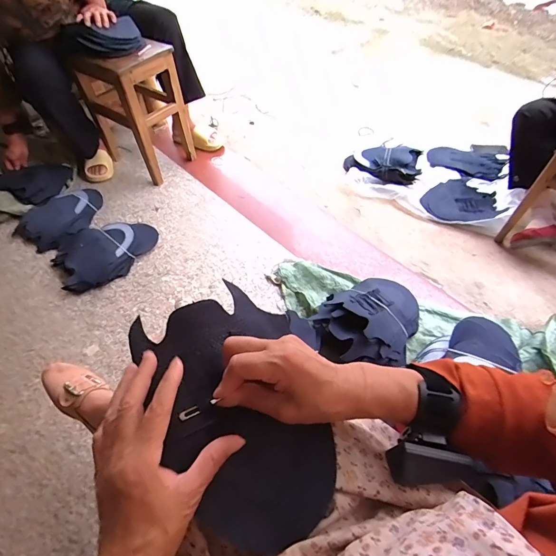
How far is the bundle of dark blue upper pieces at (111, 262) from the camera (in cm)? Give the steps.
Opposite edges: (61, 270), (157, 231)
True size ≈ 32.8 cm
Size in the image = √((157 - 61)² + (270 - 231)²) = 104 px
Focal length ≈ 360 px
Distance = focal length × true size / size in the image = 360 × 32.8 / 104 = 113.5 cm
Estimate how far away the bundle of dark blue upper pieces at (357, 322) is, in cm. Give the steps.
Opposite edges: (308, 320), (418, 320)
True size ≈ 27.7 cm
Size in the image = 418 - 308 = 110 px
Distance = focal length × true size / size in the image = 360 × 27.7 / 110 = 90.7 cm
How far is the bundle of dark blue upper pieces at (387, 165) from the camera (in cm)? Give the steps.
Opposite edges: (343, 162), (420, 171)
True size ≈ 31.3 cm
Size in the image = √((420 - 343)² + (171 - 162)²) = 78 px
Distance = focal length × true size / size in the image = 360 × 31.3 / 78 = 144.5 cm
